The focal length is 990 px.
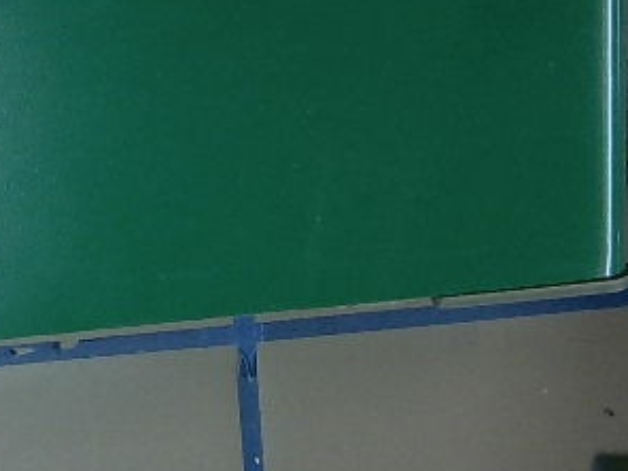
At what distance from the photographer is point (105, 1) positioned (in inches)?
13.43

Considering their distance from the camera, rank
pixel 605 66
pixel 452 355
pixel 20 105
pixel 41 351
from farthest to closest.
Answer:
pixel 452 355 → pixel 41 351 → pixel 605 66 → pixel 20 105

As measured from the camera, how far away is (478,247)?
0.391 metres

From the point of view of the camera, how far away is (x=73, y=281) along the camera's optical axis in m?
0.375

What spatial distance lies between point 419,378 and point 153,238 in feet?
0.575

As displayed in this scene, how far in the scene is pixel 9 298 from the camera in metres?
0.374

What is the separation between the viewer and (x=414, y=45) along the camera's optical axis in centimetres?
36.1

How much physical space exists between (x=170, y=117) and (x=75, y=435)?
7.67 inches

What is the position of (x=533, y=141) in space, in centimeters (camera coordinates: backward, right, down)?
(-37.9, 8.2, -3.6)

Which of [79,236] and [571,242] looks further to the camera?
[571,242]

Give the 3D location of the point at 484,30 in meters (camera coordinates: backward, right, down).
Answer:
(-0.363, 0.062, -0.075)

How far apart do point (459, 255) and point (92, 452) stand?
211 millimetres

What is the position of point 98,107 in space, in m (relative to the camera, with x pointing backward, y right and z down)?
(-0.354, -0.079, -0.047)

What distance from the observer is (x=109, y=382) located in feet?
1.546

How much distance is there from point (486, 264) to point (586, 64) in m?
0.084

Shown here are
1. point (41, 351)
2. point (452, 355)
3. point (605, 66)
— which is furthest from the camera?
point (452, 355)

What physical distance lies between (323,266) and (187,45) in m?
0.100

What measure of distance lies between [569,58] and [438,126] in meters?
0.054

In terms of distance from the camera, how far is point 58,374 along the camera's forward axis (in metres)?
0.466

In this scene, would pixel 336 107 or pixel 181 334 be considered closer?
pixel 336 107

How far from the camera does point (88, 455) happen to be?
48.4 centimetres

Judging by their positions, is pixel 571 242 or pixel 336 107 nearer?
pixel 336 107

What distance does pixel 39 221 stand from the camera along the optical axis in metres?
0.366
